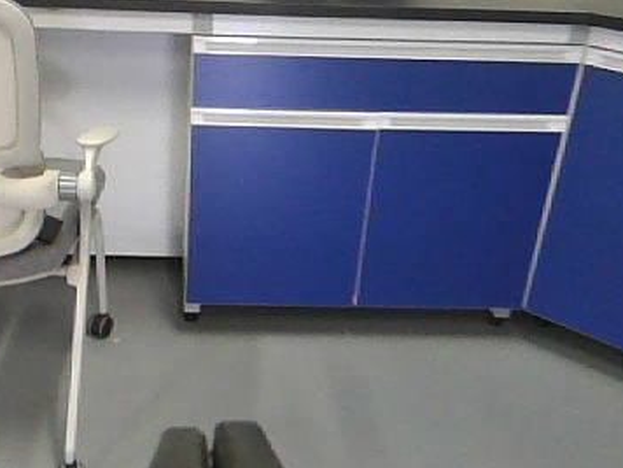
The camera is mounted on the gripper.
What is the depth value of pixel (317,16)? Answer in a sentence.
From the viewpoint of this photo, pixel (317,16) is 1.70 m away.

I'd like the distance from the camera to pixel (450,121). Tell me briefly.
Measured from the camera, pixel (450,121) is 1.84 m away.

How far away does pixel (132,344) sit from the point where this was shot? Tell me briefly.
The image puts pixel (132,344) at a depth of 1.92 m.

